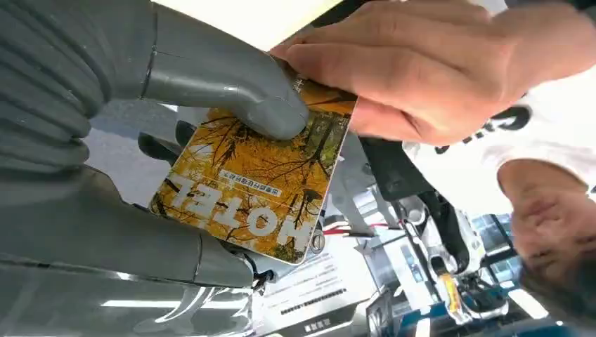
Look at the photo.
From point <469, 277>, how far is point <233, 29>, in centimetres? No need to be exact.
Close to 188 cm.
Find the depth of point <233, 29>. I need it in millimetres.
It's about 501 mm away.
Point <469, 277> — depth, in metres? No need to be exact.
1.76 m from the camera.
